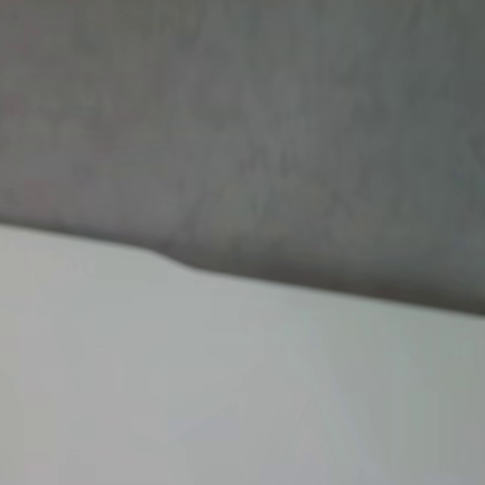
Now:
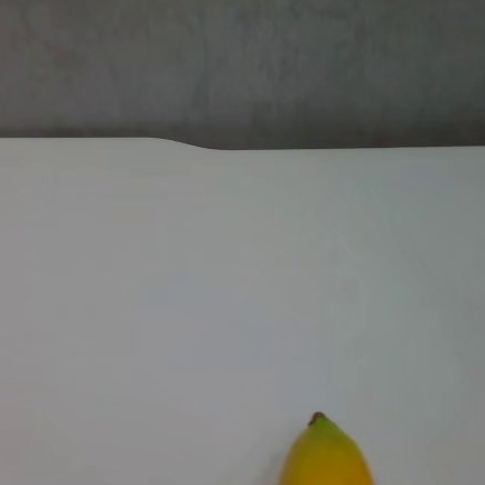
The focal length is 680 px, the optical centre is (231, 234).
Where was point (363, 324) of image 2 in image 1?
[305, 461]
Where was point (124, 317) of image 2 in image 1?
[99, 422]
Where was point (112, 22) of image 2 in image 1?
[126, 152]
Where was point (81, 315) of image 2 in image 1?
[59, 413]
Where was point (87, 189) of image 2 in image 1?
[74, 293]
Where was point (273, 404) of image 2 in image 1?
out of view
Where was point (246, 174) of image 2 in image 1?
[214, 302]
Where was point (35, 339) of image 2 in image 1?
[16, 431]
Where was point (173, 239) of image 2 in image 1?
[147, 353]
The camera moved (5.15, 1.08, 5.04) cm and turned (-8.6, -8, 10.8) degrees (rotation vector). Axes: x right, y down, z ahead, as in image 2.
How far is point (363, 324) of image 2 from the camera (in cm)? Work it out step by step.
Match in image 1: (305, 461)
Lens distortion: small
With the camera's turn undone = (305, 461) rotated by (8.6, 8, -10.8) degrees = (430, 331)
Shift in x = 430 − 363 = 67 px
Pixels from centre = 430 − 231 = 199 px
Depth = (focal length × move right − pixels from centre × move ahead) / shift = (680 × 5.15 − 199 × 5.04) / 67 = (3502 − 1002.96) / 67 = 2499.04 / 67 = 37.3 cm
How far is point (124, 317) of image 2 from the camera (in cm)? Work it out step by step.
Match in image 1: (99, 422)
Lens distortion: small
With the camera's turn undone = (99, 422) rotated by (8.6, 8, -10.8) degrees = (224, 326)
Shift in x = 224 − 124 = 100 px
Pixels from centre = 224 − 231 = -7 px
Depth = (focal length × move right − pixels from centre × move ahead) / shift = (680 × 5.15 − (-7) × 5.04) / 100 = (3502 − (-35.28)) / 100 = 3537.28 / 100 = 35.4 cm
